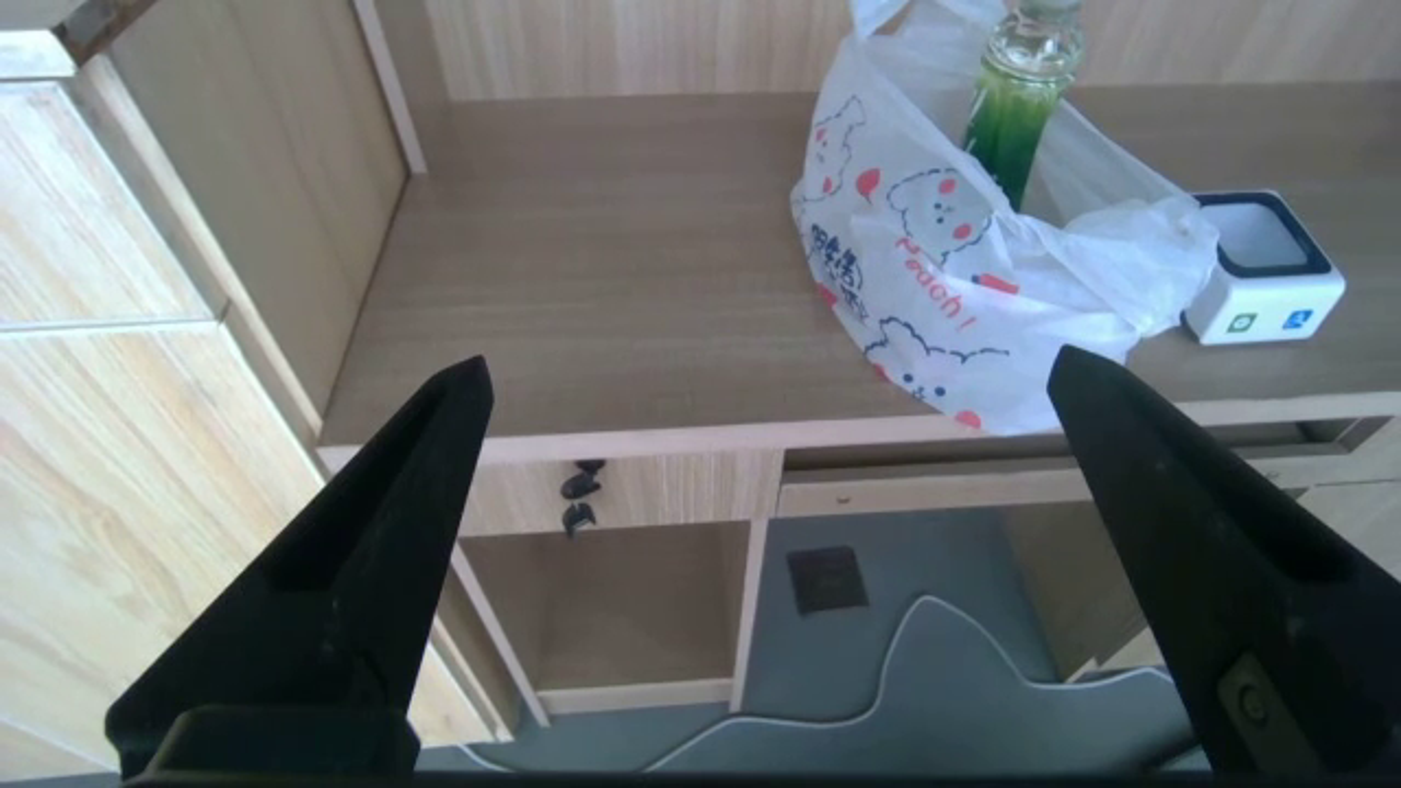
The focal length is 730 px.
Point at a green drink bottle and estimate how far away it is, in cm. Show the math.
Position in the image: (1014, 110)
Edges: (978, 77), (1053, 108)
Size in the image = √((1053 - 978)² + (108 - 77)²) = 81 px
Physical size ≈ 5.6 cm
Distance from the camera = focal length · physical size / size in the image = 730 · 5.6 / 81 = 50.5 cm
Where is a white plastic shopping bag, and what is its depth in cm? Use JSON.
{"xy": [942, 285], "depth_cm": 43.7}
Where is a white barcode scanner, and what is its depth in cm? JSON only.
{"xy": [1259, 263], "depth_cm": 51.1}
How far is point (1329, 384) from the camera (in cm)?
51.9
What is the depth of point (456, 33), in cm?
70.3
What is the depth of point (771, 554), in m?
1.194
